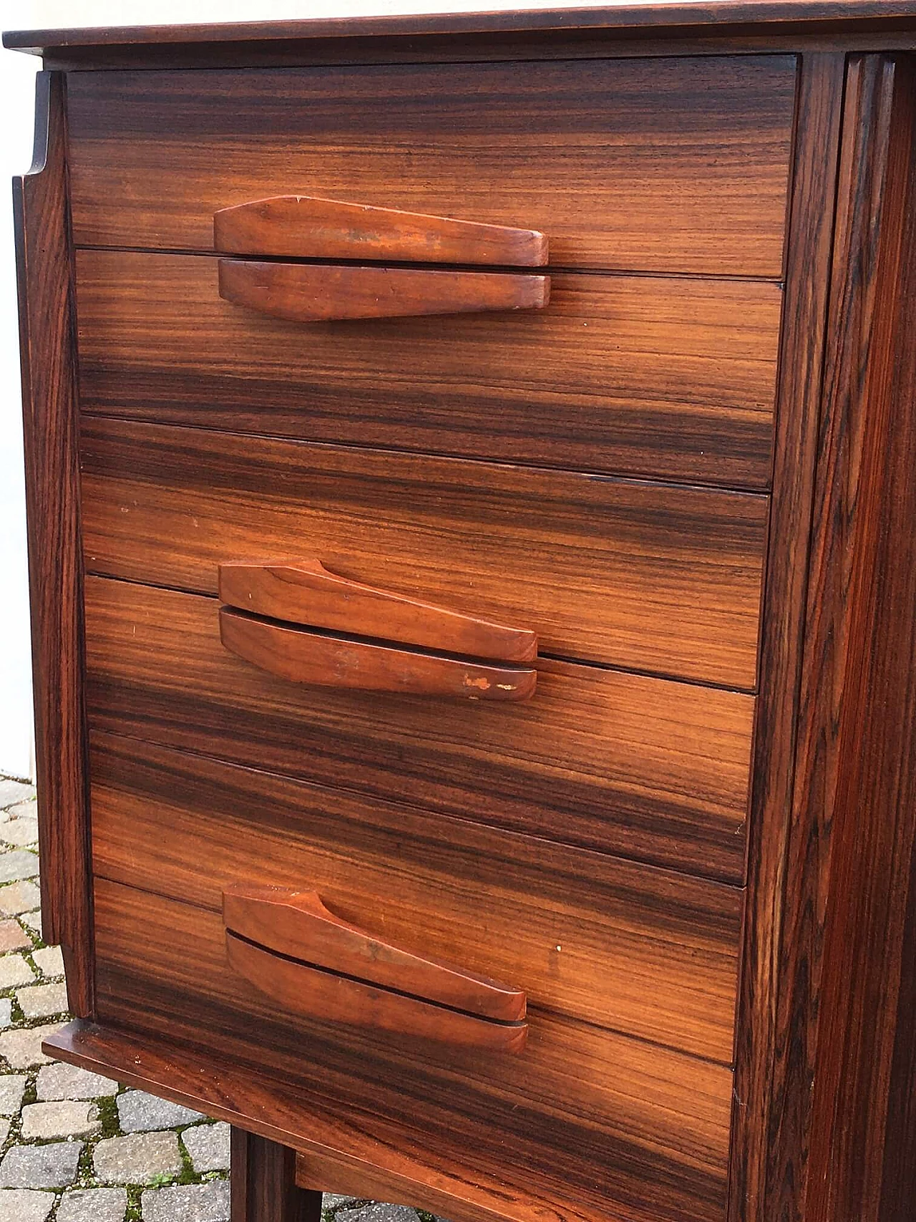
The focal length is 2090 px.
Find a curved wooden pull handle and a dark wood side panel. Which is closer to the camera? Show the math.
Curved wooden pull handle: pixel (370, 235), depth: about 125.3 cm
Dark wood side panel: pixel (58, 542), depth: about 146.0 cm
Comparison: 125.3 < 146.0
Closer: curved wooden pull handle
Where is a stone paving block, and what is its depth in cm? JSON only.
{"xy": [137, 1157], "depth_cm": 195.3}
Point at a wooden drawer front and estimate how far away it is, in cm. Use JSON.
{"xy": [454, 154], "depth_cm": 124.4}
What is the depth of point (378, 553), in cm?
132.3
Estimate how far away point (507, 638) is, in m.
1.266
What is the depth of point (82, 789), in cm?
150.3
